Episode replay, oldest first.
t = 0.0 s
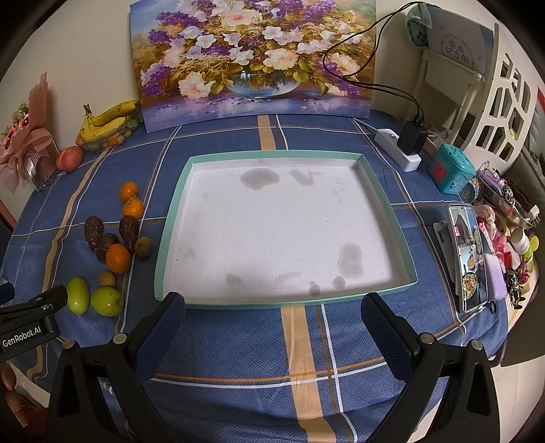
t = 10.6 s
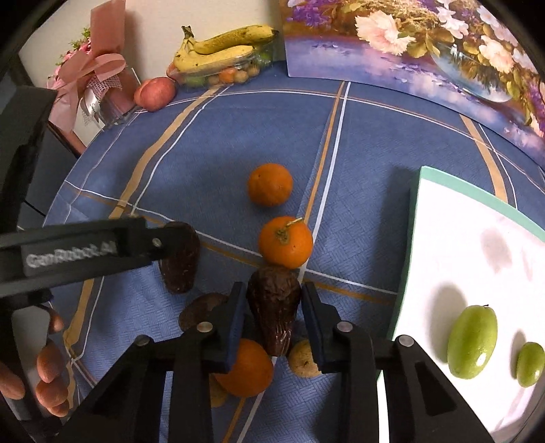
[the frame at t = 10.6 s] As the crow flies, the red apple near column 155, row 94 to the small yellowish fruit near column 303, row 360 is 443 mm.
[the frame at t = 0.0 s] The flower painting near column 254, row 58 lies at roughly 332 mm from the camera.
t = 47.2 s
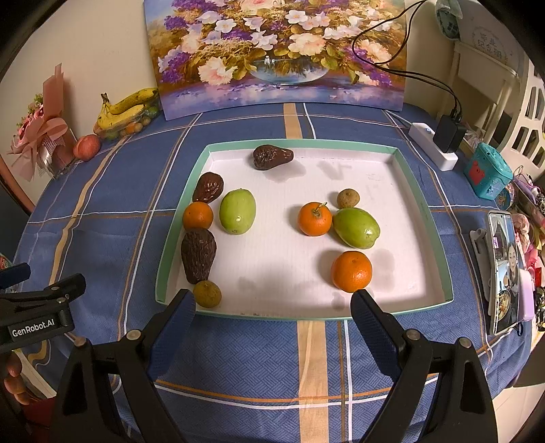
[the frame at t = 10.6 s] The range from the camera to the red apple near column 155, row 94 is 280 mm.
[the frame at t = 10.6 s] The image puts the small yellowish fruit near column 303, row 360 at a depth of 99 mm.
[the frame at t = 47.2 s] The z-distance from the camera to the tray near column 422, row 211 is 210 mm.
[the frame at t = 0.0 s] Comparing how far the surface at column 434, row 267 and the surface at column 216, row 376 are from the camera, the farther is the surface at column 434, row 267.
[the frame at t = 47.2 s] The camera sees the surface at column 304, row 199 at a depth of 251 mm.
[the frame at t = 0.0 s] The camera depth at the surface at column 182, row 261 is 232 mm.
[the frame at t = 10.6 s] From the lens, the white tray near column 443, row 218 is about 128 mm away.
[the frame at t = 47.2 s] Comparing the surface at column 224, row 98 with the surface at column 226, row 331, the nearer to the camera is the surface at column 226, row 331.
